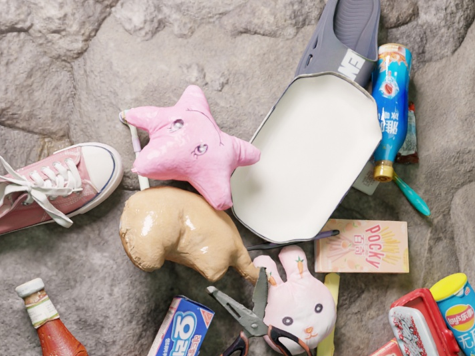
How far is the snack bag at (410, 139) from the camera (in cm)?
100.7
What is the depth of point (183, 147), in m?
0.799
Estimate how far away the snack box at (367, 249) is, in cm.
96.7
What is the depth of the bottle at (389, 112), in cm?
96.0
